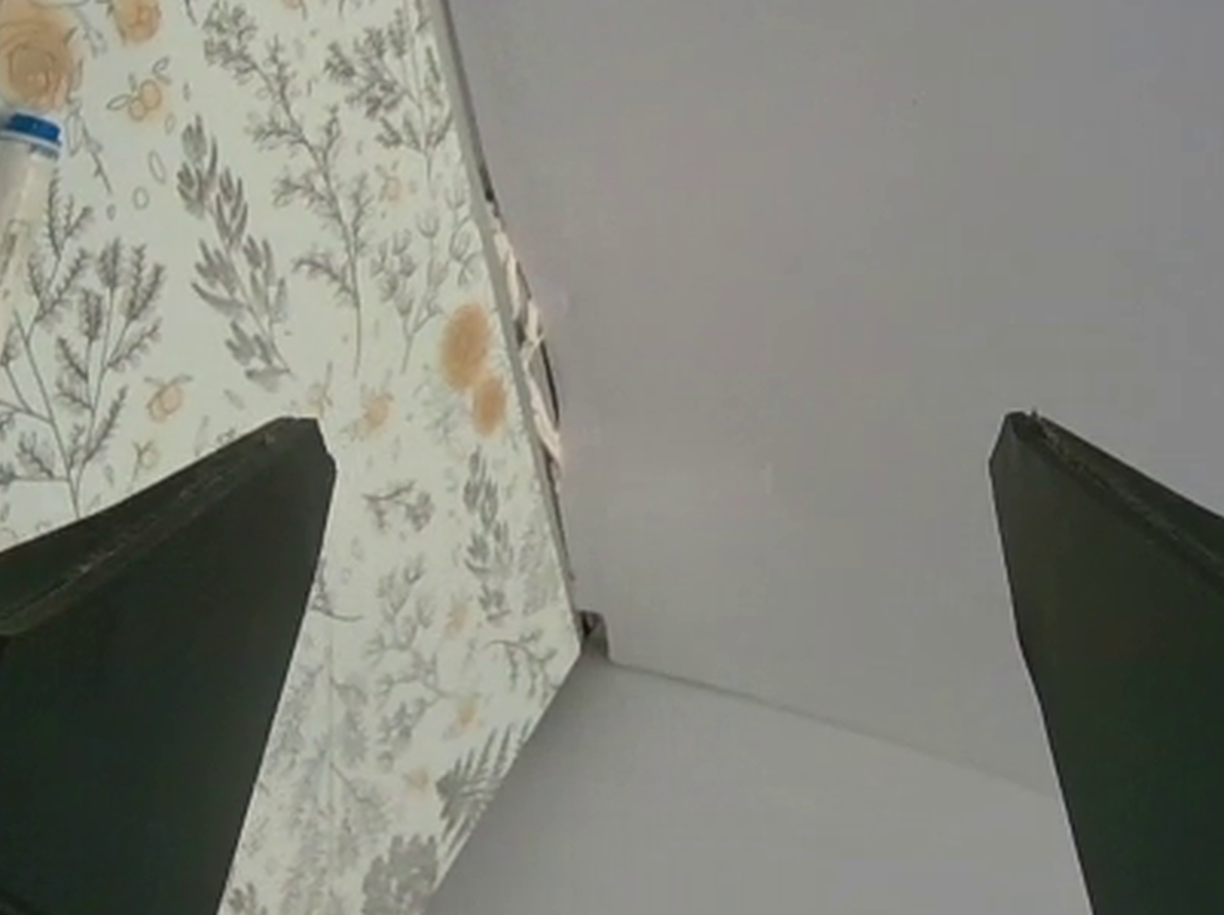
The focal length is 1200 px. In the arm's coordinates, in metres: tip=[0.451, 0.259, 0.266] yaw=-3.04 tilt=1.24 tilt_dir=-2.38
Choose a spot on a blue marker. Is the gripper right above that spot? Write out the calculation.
Blue marker: at (13, 181)
Where the gripper would land: left of the image
Gap right in the image ≈ 0.091 m
Gap up in the image ≈ 0.004 m
Image right, in the arm's axes = (cos(yaw), sin(yaw)) = (cos(-3.04), sin(-3.04)) = (-0.995, -0.101)
Image up, in the arm's axes = (-sin(yaw), cos(yaw)) = (0.101, -0.995)
Move = gap right × image right + gap up × image up = 0.091 × (-0.995, -0.101) + 0.004 × (0.101, -0.995) = (-0.090, -0.013) m
New position = tip + move = (0.451, 0.259) + (-0.090, -0.013) = (0.361, 0.246) m
Length of the move = √((-0.090)² + (-0.013)²) = 0.091 m
Lined up (within 0.02 m)? 0.091 ≥ 0.02, so no
